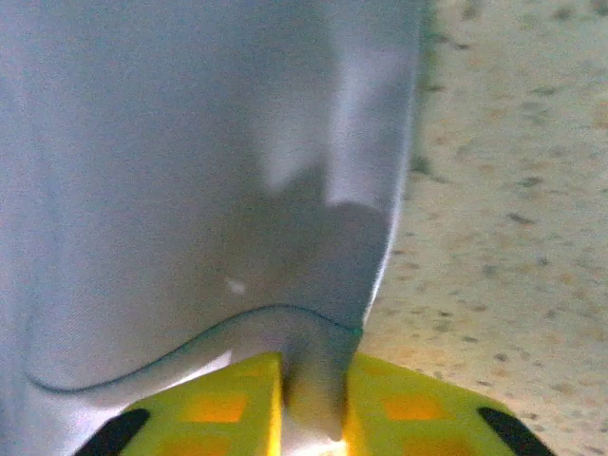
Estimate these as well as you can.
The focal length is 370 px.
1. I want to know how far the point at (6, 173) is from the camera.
11.1 cm
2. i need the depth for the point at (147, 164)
9.6 cm
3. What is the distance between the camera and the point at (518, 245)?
7.3 cm
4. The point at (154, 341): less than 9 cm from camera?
no
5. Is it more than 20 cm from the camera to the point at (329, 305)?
no
